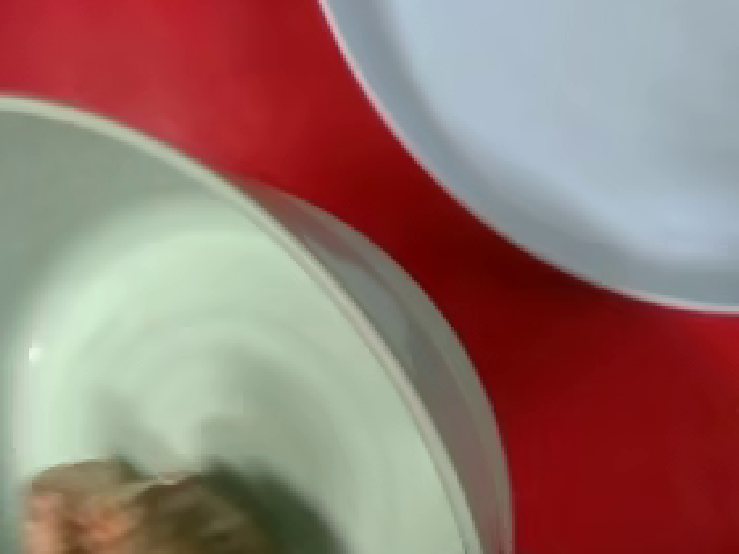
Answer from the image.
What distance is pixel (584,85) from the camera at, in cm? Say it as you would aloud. eighteen centimetres
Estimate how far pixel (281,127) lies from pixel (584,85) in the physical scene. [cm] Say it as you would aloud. six centimetres
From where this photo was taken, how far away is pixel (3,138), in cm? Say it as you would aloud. twelve centimetres
